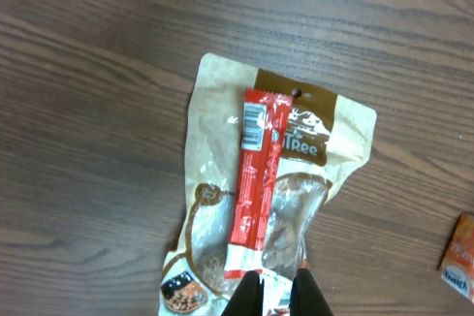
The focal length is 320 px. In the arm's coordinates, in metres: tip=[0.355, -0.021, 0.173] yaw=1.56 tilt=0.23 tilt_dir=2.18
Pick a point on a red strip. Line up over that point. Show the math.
Red strip: pixel (256, 179)
Spot straight below the gripper: (231, 153)
Offset right in the picture: about 0.017 m
Offset up in the picture: about -0.017 m
Picture right, in the arm's axes = (cos(yaw), sin(yaw)) = (cos(1.56), sin(1.56)) = (0.011, 1.000)
Picture up, in the arm's axes = (-sin(yaw), cos(yaw)) = (-1.000, 0.011)
Move = offset right * picture right + offset up * picture up = 0.017 * (0.011, 1.000) + (-0.017) * (-1.000, 0.011) = (0.017, 0.017) m
Goal = tip + move = (0.355, -0.021) + (0.017, 0.017) = (0.372, -0.004) m
Length of the move = sqrt(0.017^2 + 0.017^2) = 0.024 m
Lined up already (within 0.02 m)? 0.024 >= 0.02, so no
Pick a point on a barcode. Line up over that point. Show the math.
Barcode: pixel (253, 123)
Spot straight below the gripper: (231, 153)
Offset right in the picture: about 0.016 m
Offset up in the picture: about 0.025 m
Picture right, in the arm's axes = (cos(yaw), sin(yaw)) = (cos(1.56), sin(1.56)) = (0.011, 1.000)
Picture up, in the arm's axes = (-sin(yaw), cos(yaw)) = (-1.000, 0.011)
Move = offset right * picture right + offset up * picture up = 0.016 * (0.011, 1.000) + 0.025 * (-1.000, 0.011) = (-0.025, 0.016) m
Goal = tip + move = (0.355, -0.021) + (-0.025, 0.016) = (0.330, -0.005) m
Length of the move = sqrt((-0.025)^2 + 0.016^2) = 0.030 m
Lined up already (within 0.02 m)? 0.030 >= 0.02, so no
